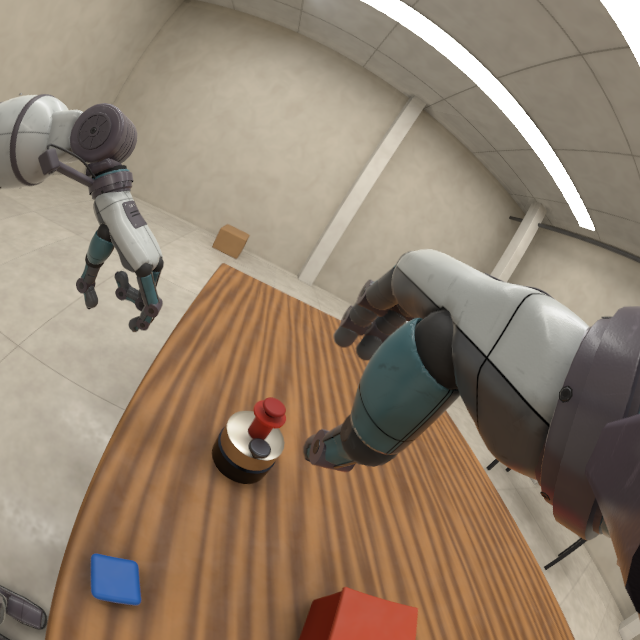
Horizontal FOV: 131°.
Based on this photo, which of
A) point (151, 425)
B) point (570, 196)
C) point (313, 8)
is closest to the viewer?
point (151, 425)

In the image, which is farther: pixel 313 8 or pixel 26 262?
pixel 313 8

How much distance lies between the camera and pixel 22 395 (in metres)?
0.74

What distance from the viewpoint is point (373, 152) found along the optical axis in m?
4.38

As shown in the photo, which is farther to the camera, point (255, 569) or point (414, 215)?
point (414, 215)

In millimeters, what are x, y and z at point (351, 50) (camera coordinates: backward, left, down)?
(-3218, -543, -4646)

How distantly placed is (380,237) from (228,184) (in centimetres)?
299.8

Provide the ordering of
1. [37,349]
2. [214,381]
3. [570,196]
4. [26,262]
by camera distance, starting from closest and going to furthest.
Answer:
[214,381], [37,349], [26,262], [570,196]

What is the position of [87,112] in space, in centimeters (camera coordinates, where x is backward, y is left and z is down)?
(-18.8, 28.4, -25.3)

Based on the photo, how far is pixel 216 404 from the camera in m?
0.54

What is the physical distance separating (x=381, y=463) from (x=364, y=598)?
1.034 ft

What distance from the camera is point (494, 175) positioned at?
15.554ft

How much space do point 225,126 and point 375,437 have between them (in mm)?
5354

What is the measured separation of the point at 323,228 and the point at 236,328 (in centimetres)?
446.0

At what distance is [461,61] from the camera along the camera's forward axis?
2.19 m

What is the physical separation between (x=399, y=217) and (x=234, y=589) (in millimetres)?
5578

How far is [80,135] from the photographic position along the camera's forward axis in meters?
0.20

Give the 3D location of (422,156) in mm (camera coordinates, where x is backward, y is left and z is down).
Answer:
(-4518, -1975, -3150)

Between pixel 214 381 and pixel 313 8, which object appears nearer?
pixel 214 381

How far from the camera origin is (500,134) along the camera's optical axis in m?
3.27

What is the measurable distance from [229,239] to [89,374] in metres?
3.23

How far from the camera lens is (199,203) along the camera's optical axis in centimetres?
442.2

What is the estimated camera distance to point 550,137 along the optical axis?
2.40 metres
